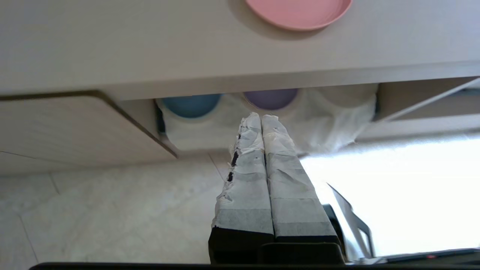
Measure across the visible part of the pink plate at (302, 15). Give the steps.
True span ≈ 13.6 cm
Edge pixels: (258, 15), (342, 15)
Span in the image = 342 − 258 = 84 px
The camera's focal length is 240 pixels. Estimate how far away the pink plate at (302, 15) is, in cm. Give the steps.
Depth = focal length × true span ÷ span in the image = 240 × 13.6 ÷ 84 = 38.9 cm
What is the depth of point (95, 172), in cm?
122.7
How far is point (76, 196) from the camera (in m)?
1.20
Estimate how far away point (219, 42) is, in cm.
38.4
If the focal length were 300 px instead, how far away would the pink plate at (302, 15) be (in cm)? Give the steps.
Depth = focal length × true span ÷ span in the image = 300 × 13.6 ÷ 84 = 48.6 cm
